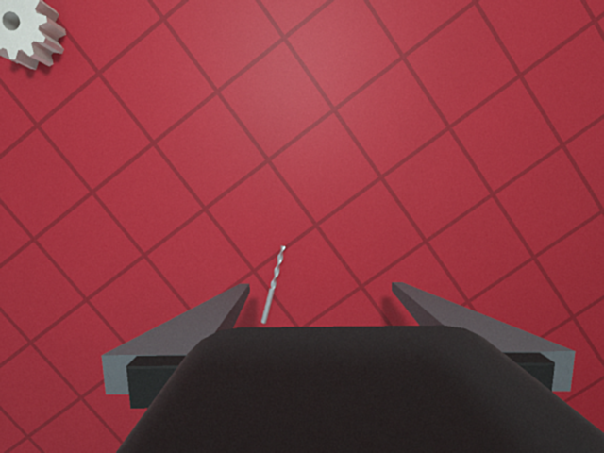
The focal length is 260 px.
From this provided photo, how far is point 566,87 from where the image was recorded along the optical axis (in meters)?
0.17

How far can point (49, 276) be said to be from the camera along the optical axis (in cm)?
18.9

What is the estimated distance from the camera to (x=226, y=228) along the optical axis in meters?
0.18

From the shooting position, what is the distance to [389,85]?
0.569 ft

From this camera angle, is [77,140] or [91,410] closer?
[77,140]

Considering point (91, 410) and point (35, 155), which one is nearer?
point (35, 155)

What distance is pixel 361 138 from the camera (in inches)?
6.98

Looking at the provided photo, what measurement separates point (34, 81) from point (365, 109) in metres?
0.22

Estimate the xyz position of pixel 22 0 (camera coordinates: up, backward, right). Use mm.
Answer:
(134, -156, -166)

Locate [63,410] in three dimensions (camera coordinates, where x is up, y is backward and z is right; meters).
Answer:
(-0.140, -0.201, -0.182)

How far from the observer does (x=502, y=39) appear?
0.558ft

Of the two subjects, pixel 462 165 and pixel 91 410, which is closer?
pixel 462 165

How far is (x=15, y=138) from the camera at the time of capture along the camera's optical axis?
0.18 meters

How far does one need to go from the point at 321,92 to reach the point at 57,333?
0.840 ft

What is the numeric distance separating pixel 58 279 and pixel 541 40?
0.37 metres

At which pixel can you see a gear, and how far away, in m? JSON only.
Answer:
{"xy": [30, 33], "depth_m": 0.158}

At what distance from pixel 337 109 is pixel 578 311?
8.91 inches

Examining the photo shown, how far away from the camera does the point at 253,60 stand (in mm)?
172
